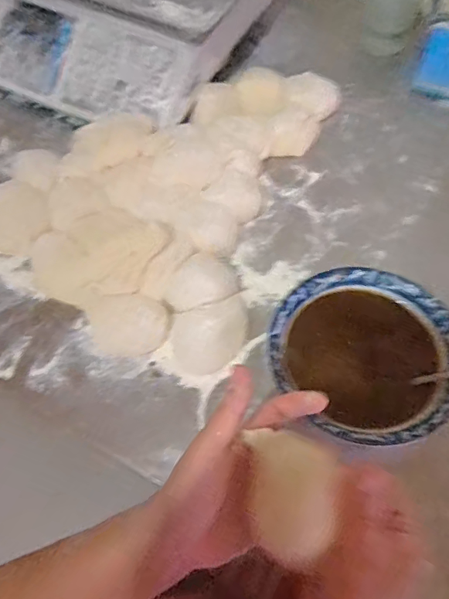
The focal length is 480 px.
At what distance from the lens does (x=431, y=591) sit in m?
0.391

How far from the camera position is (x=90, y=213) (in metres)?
0.539

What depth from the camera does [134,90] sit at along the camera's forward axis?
0.633 m

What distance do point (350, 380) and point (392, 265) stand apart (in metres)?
0.164

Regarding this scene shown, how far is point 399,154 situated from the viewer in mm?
636

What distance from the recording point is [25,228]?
552mm

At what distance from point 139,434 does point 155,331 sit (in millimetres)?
105

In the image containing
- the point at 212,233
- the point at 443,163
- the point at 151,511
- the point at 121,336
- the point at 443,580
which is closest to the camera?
the point at 151,511

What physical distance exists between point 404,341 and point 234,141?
0.322 meters

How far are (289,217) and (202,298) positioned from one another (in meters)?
0.173

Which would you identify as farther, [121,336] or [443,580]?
[121,336]

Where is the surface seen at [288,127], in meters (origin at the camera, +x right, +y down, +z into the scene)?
(0.079, -0.212, 0.613)

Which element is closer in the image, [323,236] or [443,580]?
[443,580]

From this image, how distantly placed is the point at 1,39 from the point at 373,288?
60.8 centimetres

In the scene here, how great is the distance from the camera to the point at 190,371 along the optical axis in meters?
0.483

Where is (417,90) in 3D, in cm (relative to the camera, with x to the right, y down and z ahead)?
(26.7, -28.7, 69.4)

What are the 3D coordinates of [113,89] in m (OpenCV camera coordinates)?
(-0.144, -0.269, 0.636)

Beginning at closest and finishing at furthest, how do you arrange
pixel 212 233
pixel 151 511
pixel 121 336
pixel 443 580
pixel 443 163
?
pixel 151 511 → pixel 443 580 → pixel 121 336 → pixel 212 233 → pixel 443 163

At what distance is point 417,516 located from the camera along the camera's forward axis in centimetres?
41.7

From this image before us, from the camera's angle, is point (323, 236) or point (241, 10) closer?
point (323, 236)

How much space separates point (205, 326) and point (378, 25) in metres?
0.518

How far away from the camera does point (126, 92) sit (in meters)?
0.633

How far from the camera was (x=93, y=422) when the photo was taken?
18.58 inches
